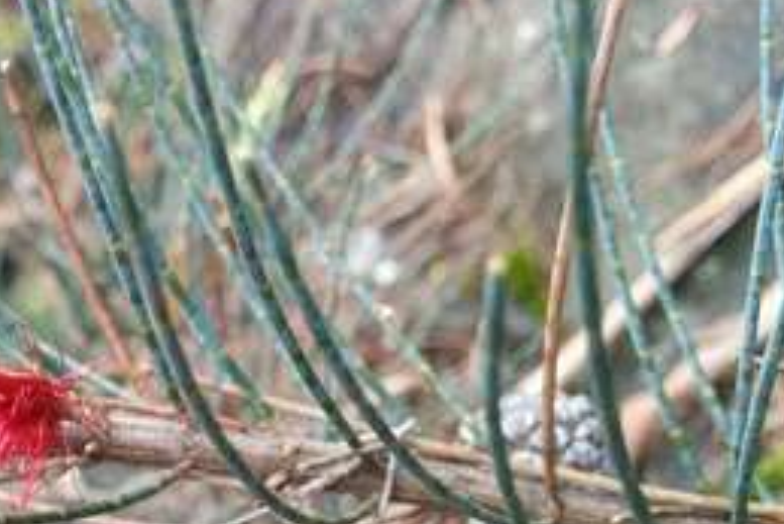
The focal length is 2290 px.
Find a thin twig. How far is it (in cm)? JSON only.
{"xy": [65, 228], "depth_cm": 23.0}
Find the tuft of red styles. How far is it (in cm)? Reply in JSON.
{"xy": [10, 419], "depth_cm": 20.3}
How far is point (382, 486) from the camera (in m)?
0.216
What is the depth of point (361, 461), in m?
0.213
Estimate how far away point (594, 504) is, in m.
0.217
